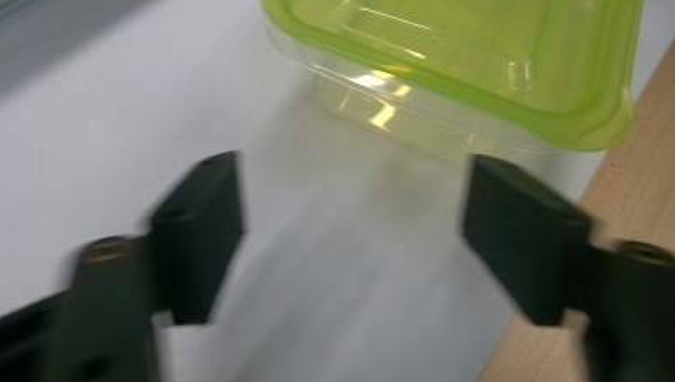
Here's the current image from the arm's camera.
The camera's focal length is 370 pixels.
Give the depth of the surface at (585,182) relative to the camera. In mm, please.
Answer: About 150 mm
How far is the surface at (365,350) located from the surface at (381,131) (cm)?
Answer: About 8.4 cm
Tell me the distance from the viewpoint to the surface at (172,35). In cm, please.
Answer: About 16.9 cm
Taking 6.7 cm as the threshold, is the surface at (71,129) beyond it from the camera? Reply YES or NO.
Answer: YES
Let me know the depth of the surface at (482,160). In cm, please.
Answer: About 9.7 cm
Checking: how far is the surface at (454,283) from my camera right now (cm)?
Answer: About 13.0 cm
